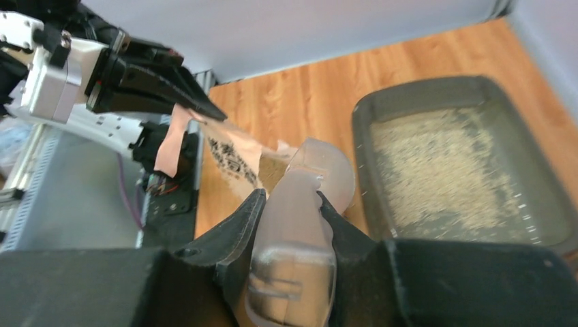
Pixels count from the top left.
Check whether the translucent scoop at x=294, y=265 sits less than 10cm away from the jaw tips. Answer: Yes.
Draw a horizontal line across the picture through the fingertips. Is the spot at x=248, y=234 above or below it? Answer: Below.
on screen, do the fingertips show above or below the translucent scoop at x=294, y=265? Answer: Above.
